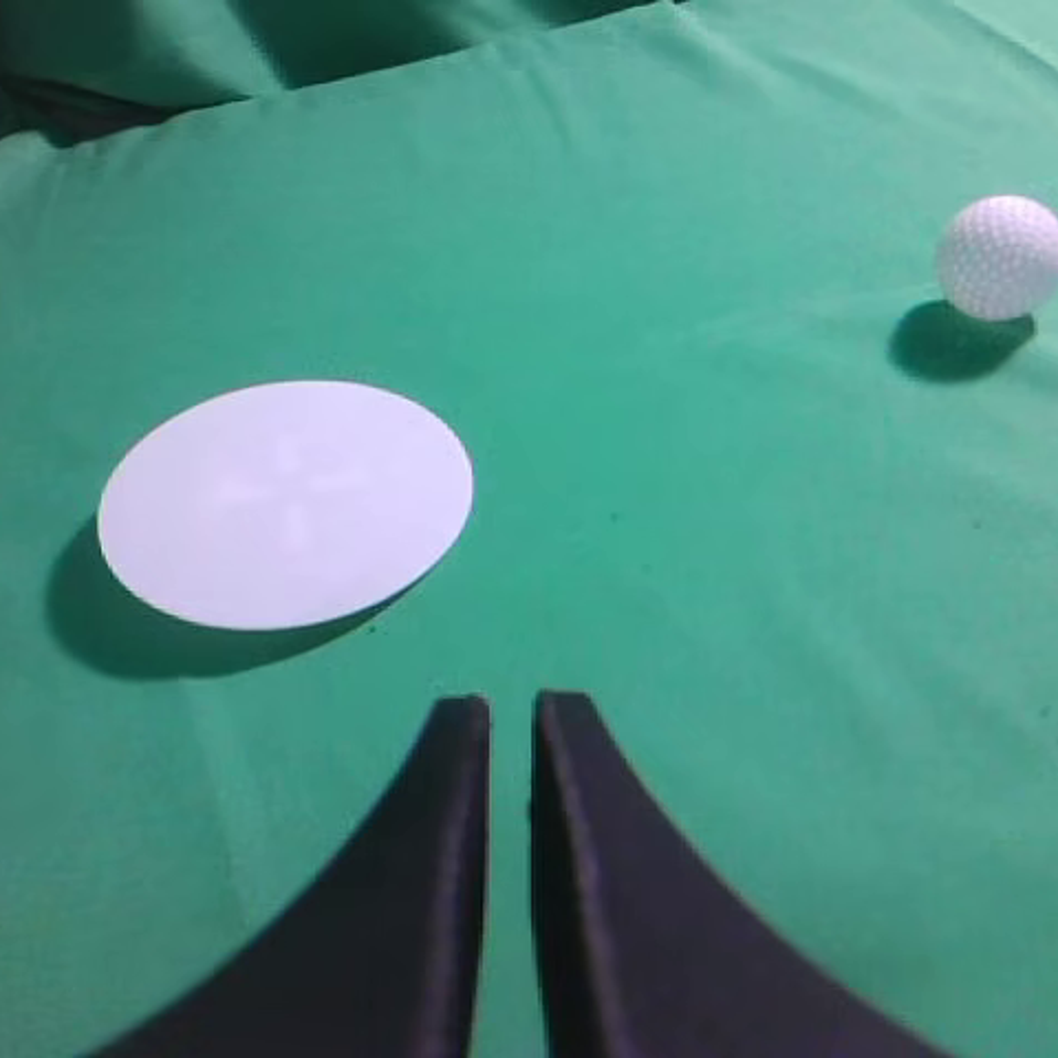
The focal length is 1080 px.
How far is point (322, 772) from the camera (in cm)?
27.5
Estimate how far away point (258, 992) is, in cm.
6.5
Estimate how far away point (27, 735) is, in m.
0.301
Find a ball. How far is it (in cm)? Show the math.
Location: (1003, 254)
Edge pixels: (1002, 197), (1002, 318)
Span in pixels = 318 − 197 = 121 px
Actual span ≈ 3.9 cm
Distance from the camera = focal length × actual span / span in pixels = 1080 × 3.9 / 121 = 34.8 cm
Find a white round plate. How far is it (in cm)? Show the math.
Location: (287, 505)
Edge pixels: (100, 526), (473, 485)
Span in pixels = √((473 − 100)² + (526 − 485)²) = 375 px
Actual span ≈ 11.9 cm
Distance from the camera = focal length × actual span / span in pixels = 1080 × 11.9 / 375 = 34.3 cm
